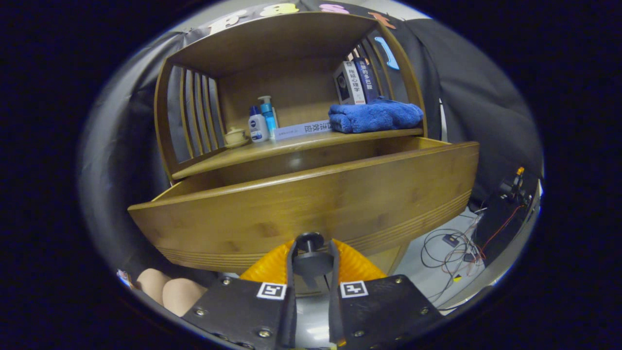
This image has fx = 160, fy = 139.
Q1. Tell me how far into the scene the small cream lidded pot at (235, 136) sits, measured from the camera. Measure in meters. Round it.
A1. 0.46 m

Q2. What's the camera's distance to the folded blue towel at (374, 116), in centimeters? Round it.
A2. 24 cm

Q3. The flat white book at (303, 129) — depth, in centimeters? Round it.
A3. 41 cm

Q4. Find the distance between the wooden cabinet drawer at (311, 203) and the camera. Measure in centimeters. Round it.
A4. 14 cm

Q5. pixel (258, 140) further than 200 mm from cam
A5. yes

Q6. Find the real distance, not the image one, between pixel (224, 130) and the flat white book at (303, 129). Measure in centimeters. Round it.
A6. 34 cm

